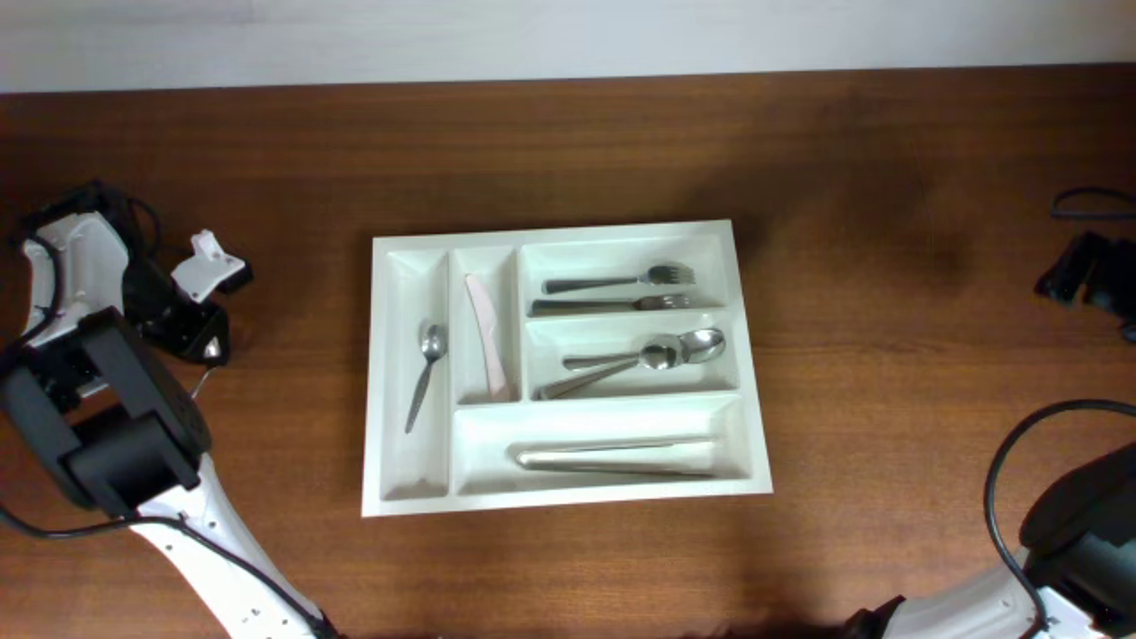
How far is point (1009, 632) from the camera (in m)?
0.568
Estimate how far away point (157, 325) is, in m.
0.829
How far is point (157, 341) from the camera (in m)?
0.851
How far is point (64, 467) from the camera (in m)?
0.555
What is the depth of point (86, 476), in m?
0.560
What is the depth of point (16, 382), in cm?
53.8
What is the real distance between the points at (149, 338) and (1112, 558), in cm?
85.9
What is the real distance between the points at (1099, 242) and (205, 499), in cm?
78.1
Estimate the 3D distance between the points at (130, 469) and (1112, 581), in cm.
63.9
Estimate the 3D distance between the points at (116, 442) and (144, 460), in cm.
2.2
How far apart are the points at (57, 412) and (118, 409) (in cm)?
4.1
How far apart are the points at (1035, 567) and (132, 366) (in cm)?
60.9
